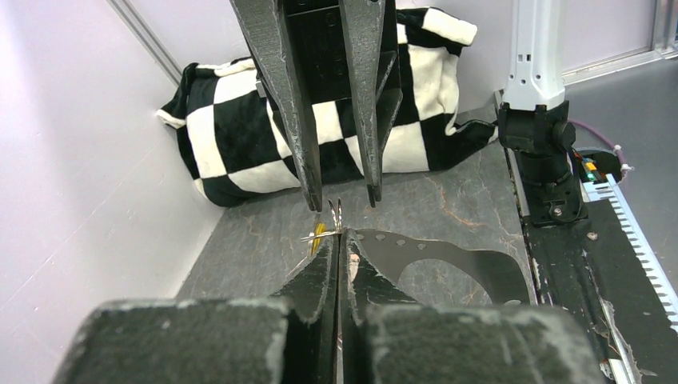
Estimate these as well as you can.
How far are the surface at <571, 223> and the surface at <145, 179> from each other (millimeters)? Reply in plain English.
Answer: The segment joining the surface at <571, 223> and the surface at <145, 179> has a length of 830 millimetres.
What's the distance from my viewpoint to the surface at <260, 260> (millimeters)? Reply in plain English.
Answer: The surface at <260, 260> is at a depth of 719 millimetres.
How much distance lies between the surface at <57, 70> and the surface at <31, 115>, point to point (millimeters)? Reply in plain English.
Answer: In the real scene, the surface at <57, 70> and the surface at <31, 115> are separated by 108 millimetres, point to point.
Between the surface at <57, 70> and the surface at <145, 179>, which is further from where the shot was taken? Reply in plain English.
Answer: Of the surface at <145, 179> and the surface at <57, 70>, the one sitting further away is the surface at <145, 179>.
